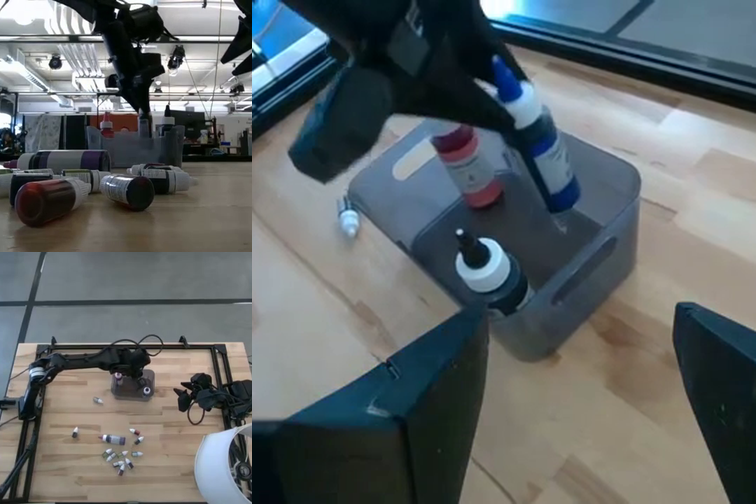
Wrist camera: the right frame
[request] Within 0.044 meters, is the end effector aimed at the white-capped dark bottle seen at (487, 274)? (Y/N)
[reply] N
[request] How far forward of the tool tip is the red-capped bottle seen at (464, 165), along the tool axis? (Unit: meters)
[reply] 0.271 meters forward.
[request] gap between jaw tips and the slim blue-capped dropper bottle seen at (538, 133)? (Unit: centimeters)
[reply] Something like 19.3 centimeters.
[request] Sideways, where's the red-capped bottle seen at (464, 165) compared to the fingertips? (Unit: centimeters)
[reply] It comes to 7.9 centimeters to the left.
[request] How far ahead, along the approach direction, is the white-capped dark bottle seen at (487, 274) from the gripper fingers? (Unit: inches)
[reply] Roughly 5.1 inches ahead of the tips.
